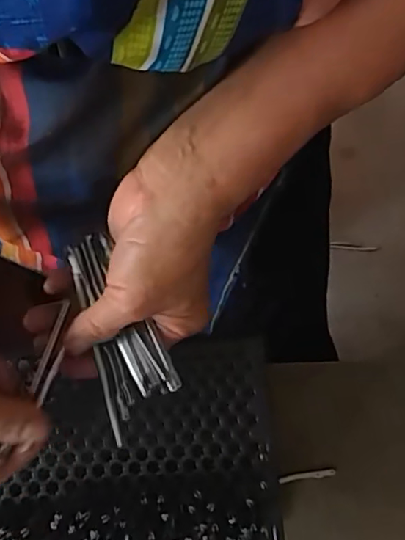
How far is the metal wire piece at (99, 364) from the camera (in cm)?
32.4
